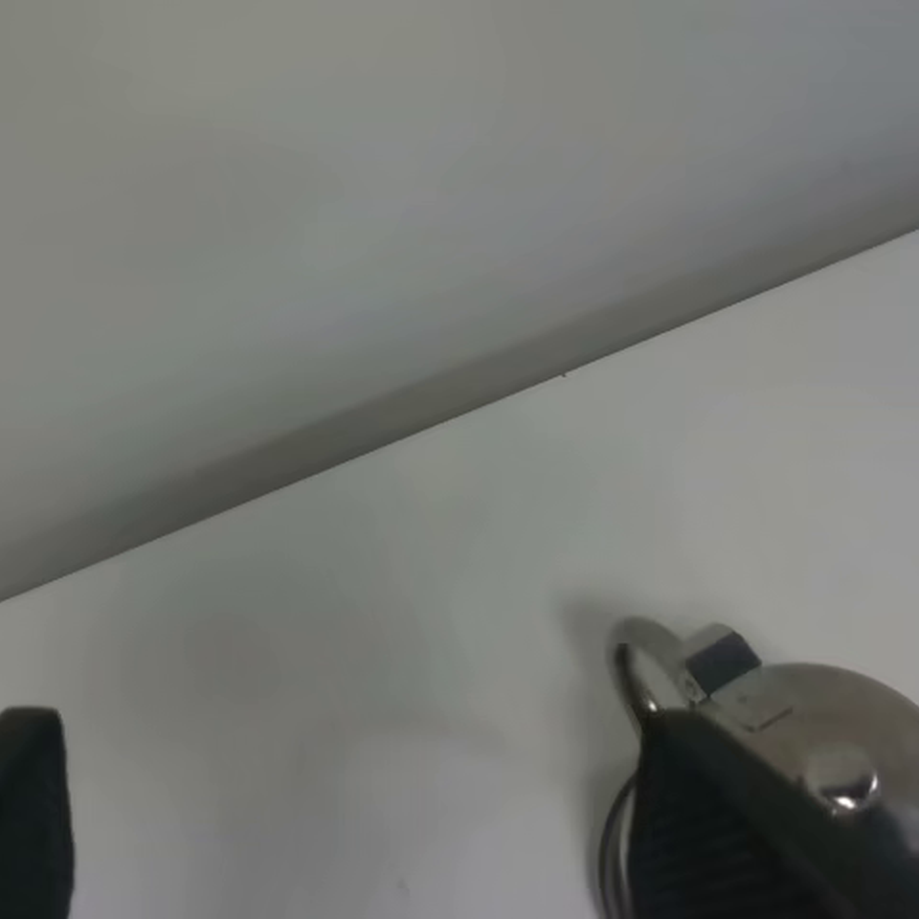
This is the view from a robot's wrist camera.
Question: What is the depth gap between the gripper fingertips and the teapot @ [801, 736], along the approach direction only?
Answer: Close to 0.142 m.

